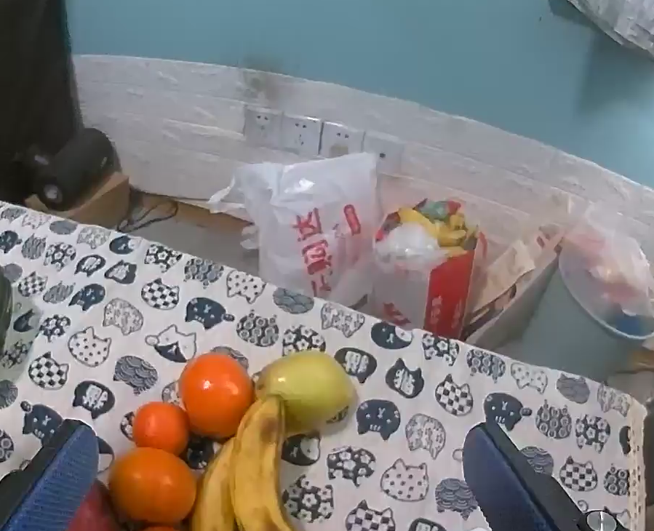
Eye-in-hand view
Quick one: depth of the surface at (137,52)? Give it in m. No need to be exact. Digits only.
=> 0.87
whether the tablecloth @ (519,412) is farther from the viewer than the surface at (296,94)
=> Nope
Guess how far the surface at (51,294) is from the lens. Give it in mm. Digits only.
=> 418
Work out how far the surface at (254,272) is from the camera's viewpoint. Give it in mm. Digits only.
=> 1007
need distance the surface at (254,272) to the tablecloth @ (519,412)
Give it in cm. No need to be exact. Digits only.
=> 73
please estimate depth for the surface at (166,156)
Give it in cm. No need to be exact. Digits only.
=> 103
